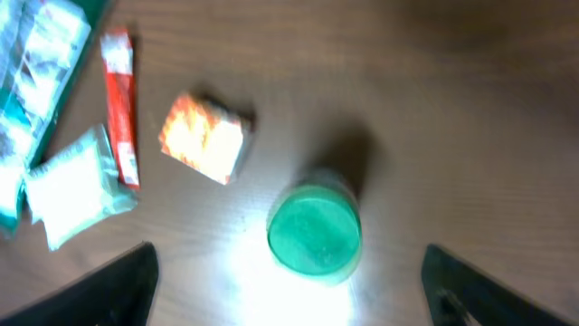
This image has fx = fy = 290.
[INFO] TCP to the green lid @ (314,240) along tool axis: 3.0 inches
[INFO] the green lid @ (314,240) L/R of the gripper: right
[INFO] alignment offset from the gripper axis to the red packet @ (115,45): 6.9 inches to the left, 2.2 inches up
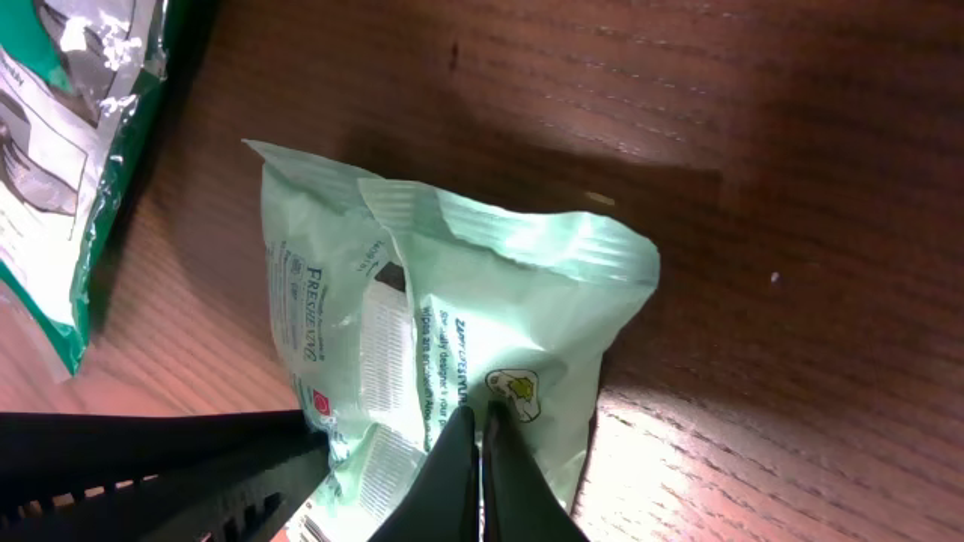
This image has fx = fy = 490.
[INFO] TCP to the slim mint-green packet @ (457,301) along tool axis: 0.3 inches
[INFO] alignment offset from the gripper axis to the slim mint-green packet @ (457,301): 0.1 inches to the left, 1.1 inches up
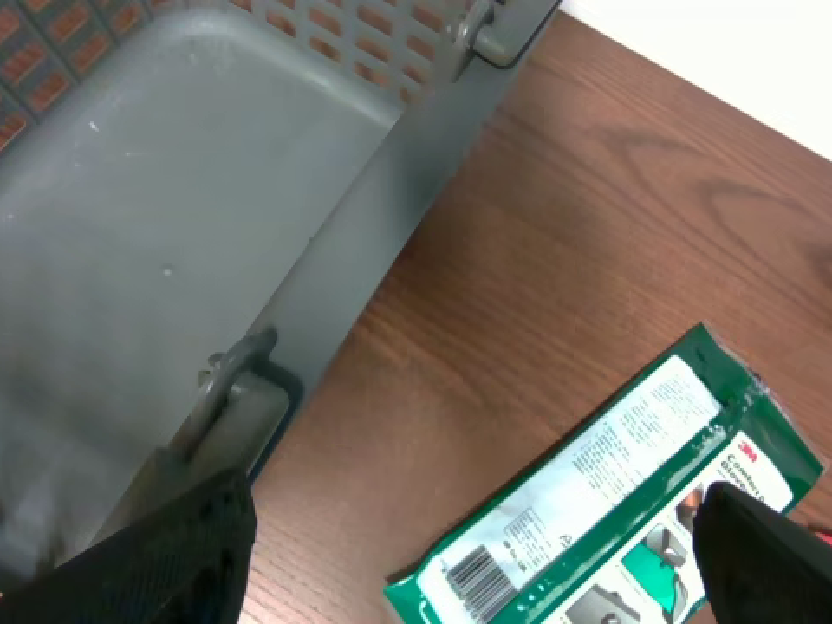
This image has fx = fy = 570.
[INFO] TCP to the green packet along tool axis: 7.2 inches
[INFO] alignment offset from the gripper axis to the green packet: 2.6 inches to the right, 8.7 inches down
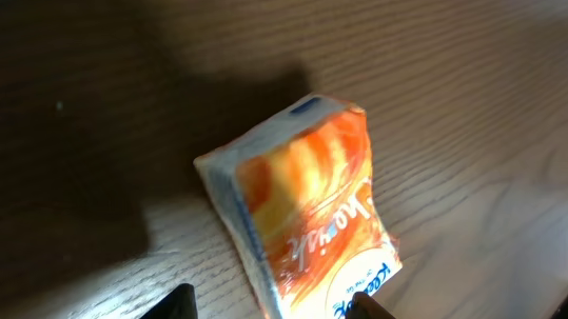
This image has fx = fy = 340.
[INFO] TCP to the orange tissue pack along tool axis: 0.5 inches
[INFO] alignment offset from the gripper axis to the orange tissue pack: 0.2 inches to the right, 1.3 inches up
